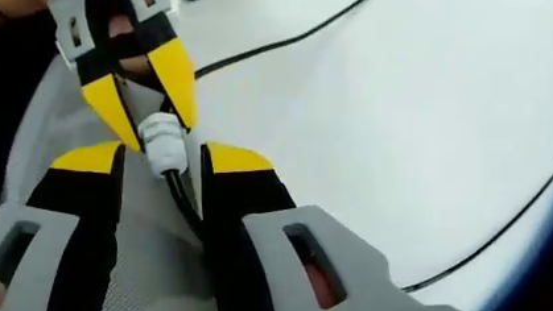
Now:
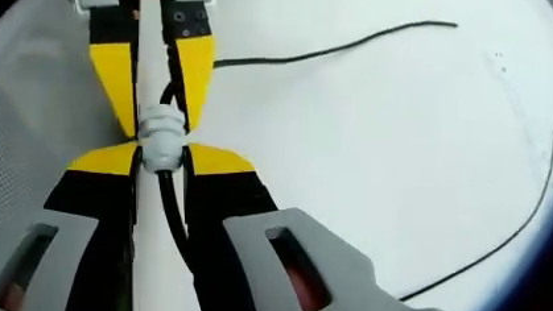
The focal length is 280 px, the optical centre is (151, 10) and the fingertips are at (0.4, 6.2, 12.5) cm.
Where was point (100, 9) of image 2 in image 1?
[82, 57]
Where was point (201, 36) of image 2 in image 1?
[167, 41]
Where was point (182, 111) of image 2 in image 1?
[173, 113]
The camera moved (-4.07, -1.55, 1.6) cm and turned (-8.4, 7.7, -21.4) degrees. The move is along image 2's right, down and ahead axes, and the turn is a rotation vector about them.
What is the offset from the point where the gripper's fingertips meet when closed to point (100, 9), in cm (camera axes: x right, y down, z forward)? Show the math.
Same point in image 1: (82, 57)
Lens distortion: small
With the camera's turn undone = (82, 57) rotated by (8.4, -7.7, 21.4) degrees = (36, -19)
Parallax in x = 36 - 100 = -64 px
Pixels from centre = 36 - 151 = -115 px
Depth = (focal length · move right - pixels from centre · move ahead) / parallax = (280 · (-4.07) - (-115) · 1.6) / (-64) = (-1139.6 - (-184)) / (-64) = -955.6 / (-64) = 14.9 cm
Right of the camera = (x - centre x) · depth / focal length = (100 - 151) · 14.9 / 280 = -2.7 cm
Down from the camera = (y - centre y) · depth / focal length = (9 - 10) · 14.9 / 280 = -0.1 cm
Offset = (right, down, depth) - fingertips = (-2.7, -0.1, 14.9) - (0.4, 6.2, 12.5) = (-3.1, -6.3, 2.4) cm
Would the fingertips close on that exact spot? no
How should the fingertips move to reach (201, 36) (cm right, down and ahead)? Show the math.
Same point in image 1: (167, 41)
Lens distortion: small
With the camera's turn undone = (167, 41) rotated by (8.4, -7.7, 21.4) degrees = (125, -3)
Parallax in x = 125 - 201 = -76 px
Pixels from centre = 125 - 151 = -26 px
Depth = (focal length · move right - pixels from centre · move ahead) / parallax = (280 · (-4.07) - (-26) · 1.6) / (-76) = (-1139.6 - (-41.6)) / (-76) = -1098 / (-76) = 14.4 cm
Right of the camera = (x - centre x) · depth / focal length = (201 - 151) · 14.4 / 280 = 2.6 cm
Down from the camera = (y - centre y) · depth / focal length = (36 - 10) · 14.4 / 280 = 1.3 cm
Offset = (right, down, depth) - fingertips = (2.6, 1.3, 14.4) - (0.4, 6.2, 12.5) = (2.2, -4.9, 1.9) cm
Would the fingertips close on that exact spot? no
